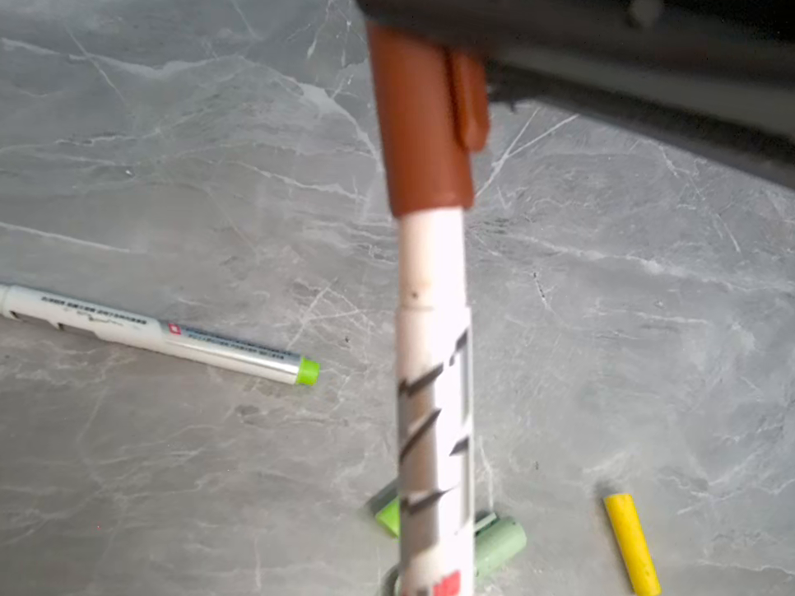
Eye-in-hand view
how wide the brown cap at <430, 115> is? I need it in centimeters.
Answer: 1.3 centimeters
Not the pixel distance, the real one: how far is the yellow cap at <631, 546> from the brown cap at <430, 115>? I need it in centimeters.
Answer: 22.5 centimeters
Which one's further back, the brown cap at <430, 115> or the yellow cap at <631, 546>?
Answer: the yellow cap
